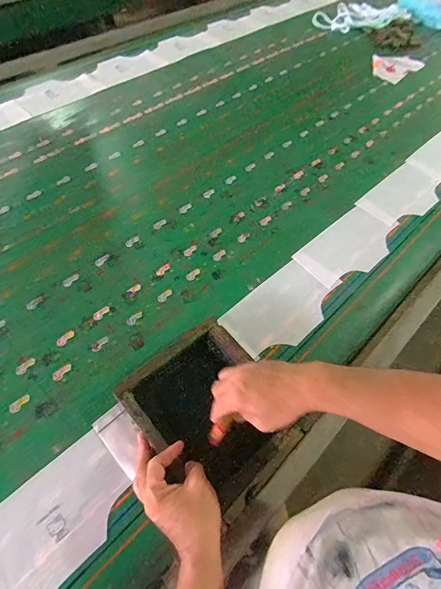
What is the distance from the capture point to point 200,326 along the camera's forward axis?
635 millimetres

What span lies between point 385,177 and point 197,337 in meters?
0.72

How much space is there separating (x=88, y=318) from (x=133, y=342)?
0.321 feet

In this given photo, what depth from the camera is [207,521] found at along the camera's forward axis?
445 mm

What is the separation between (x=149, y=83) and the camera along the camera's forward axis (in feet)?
3.87

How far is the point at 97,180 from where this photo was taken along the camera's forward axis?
891 millimetres

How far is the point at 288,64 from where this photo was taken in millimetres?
1230

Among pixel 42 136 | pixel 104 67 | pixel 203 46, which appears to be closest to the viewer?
pixel 42 136

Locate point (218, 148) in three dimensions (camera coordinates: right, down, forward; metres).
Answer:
(-0.006, -0.397, 0.983)

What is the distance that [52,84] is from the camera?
3.633 feet

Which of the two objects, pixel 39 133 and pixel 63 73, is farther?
pixel 63 73

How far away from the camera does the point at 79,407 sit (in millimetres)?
605

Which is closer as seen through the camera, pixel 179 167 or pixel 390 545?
pixel 390 545

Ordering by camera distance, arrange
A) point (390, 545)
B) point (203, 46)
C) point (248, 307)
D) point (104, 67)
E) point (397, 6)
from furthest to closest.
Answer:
point (397, 6) > point (203, 46) > point (104, 67) > point (248, 307) > point (390, 545)

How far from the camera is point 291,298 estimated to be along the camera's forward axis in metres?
0.75

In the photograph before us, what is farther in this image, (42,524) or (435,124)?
(435,124)

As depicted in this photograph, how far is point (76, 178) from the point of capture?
0.89 m

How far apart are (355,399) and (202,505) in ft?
0.76

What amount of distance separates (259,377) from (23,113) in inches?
41.02

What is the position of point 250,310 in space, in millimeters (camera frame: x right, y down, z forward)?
(60, 33, 730)

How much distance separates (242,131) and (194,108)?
16.7cm

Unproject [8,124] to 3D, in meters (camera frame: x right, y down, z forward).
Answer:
(-0.589, -0.472, 1.002)

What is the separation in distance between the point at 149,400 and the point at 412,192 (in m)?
0.88
